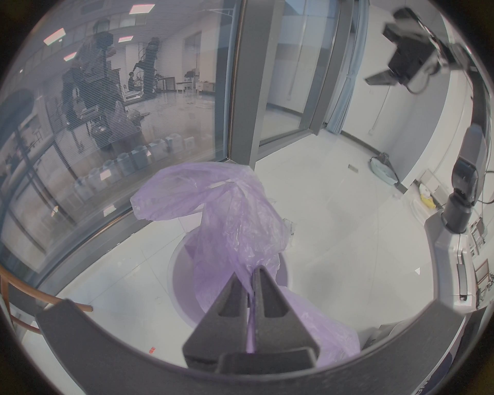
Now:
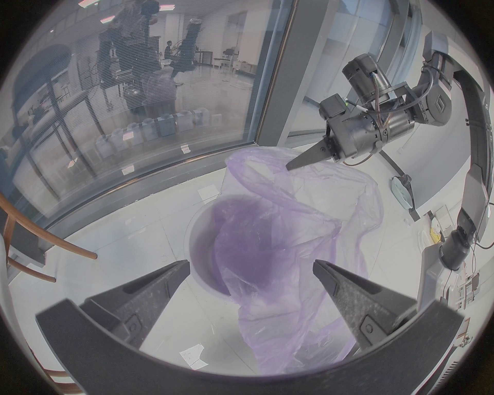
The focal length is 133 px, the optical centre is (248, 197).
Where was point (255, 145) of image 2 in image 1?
[228, 161]
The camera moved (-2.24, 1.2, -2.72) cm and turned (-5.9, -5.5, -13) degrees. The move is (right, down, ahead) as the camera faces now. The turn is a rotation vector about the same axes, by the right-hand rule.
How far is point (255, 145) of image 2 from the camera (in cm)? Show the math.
Same point in image 1: (228, 161)
Lens distortion: small
With the camera's turn undone = (228, 161) rotated by (5.9, 5.5, 13) degrees = (251, 144)
Disparity in x = 251 - 255 = -4 px, too small to triangulate
Depth ~ 77.0 cm
